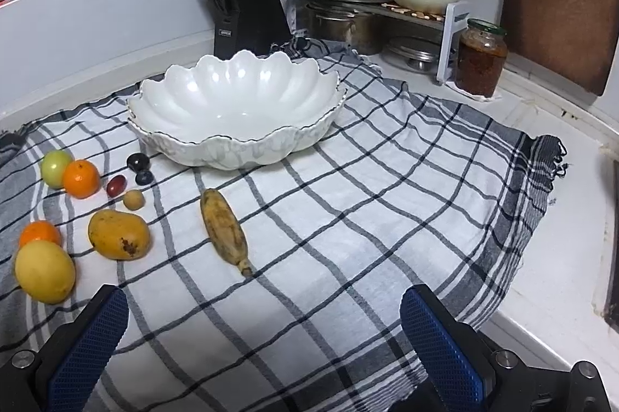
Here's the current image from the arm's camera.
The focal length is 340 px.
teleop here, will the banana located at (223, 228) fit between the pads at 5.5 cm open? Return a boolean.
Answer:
True
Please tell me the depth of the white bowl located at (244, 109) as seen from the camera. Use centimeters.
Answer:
50.5 cm, roughly.
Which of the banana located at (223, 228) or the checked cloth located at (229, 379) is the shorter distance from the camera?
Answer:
The checked cloth is nearer the lens.
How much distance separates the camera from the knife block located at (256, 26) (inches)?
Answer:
Somewhere near 25.3 in.
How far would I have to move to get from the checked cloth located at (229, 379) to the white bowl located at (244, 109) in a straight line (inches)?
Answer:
15.2 in
